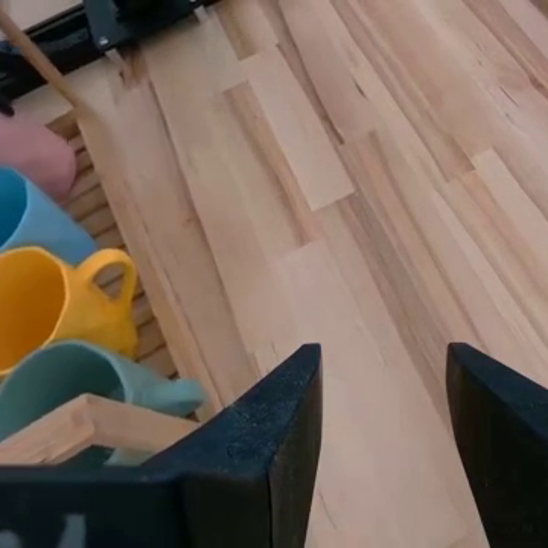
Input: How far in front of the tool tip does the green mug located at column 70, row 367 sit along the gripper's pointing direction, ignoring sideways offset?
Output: 17.3 cm in the pointing direction.
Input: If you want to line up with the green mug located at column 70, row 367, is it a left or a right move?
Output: Looks like left.
